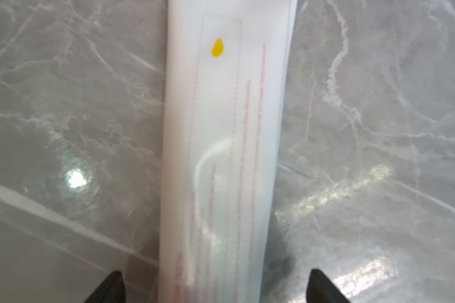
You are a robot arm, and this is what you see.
gripper translation to the white plastic toothpaste tube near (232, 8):
right: 0.5 cm, up: 8.3 cm, forward: 4.8 cm
